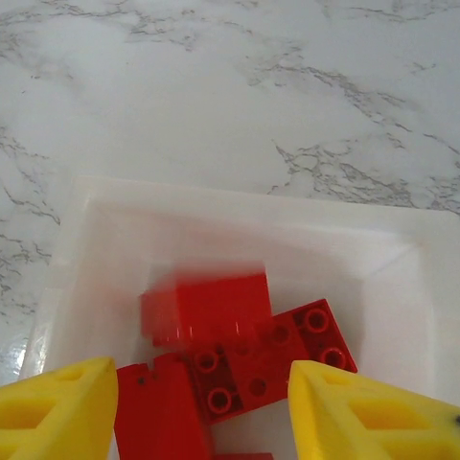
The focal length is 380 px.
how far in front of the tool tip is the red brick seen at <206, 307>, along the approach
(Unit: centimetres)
approx. 4.5 cm
